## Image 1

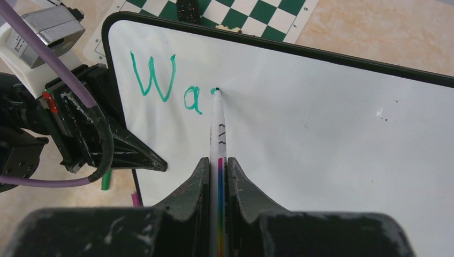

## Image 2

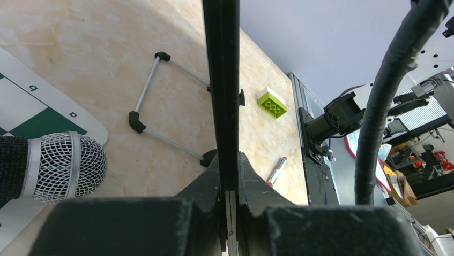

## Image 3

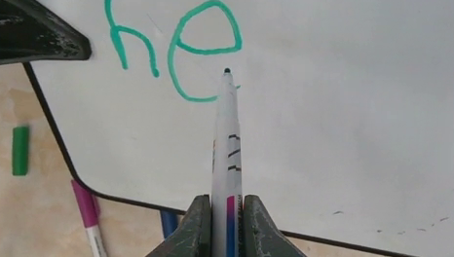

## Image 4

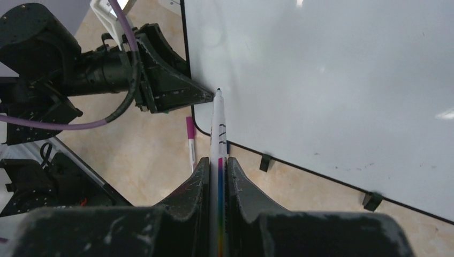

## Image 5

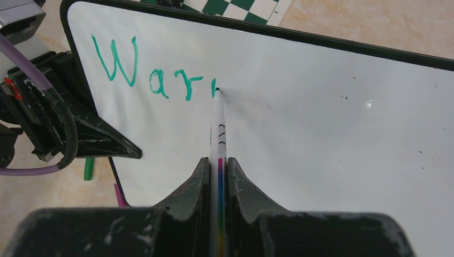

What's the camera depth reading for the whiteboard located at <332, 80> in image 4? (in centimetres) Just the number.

25.6

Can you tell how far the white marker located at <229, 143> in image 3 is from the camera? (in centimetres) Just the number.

15.2

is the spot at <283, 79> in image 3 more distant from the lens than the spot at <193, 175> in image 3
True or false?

False

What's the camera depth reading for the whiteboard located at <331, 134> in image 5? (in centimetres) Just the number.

19.3

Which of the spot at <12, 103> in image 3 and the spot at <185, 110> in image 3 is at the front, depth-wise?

spot at <185, 110> in image 3

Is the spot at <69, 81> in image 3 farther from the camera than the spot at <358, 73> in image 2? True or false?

False

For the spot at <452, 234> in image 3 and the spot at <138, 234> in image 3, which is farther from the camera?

spot at <138, 234> in image 3

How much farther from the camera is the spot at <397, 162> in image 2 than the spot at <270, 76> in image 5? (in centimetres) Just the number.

406.4

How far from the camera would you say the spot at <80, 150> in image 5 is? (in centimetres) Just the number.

25.5

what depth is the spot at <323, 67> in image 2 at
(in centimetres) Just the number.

82.3

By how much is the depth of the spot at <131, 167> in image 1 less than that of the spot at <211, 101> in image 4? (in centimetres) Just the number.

7.3

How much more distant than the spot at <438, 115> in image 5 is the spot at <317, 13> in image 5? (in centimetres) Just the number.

22.6

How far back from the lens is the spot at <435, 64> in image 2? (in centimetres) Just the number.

41.9

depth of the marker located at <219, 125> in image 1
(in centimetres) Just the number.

15.6

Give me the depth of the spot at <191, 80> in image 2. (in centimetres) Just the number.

37.9

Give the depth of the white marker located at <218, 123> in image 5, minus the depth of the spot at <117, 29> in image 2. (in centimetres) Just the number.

-15.8

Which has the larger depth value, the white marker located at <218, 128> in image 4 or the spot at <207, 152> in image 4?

spot at <207, 152> in image 4

